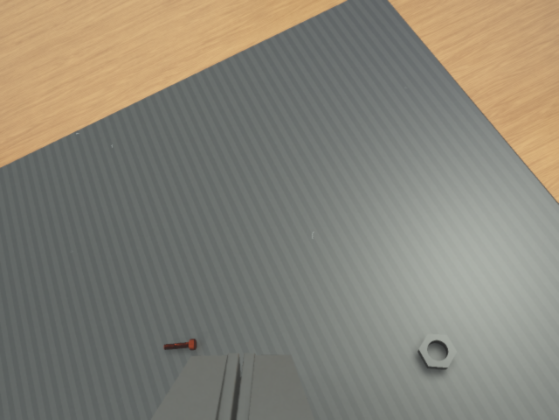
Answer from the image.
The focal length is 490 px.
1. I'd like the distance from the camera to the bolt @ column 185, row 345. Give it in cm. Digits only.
33.3
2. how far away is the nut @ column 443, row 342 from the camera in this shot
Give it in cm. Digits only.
30.1
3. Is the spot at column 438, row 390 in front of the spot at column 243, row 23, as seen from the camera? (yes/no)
Yes
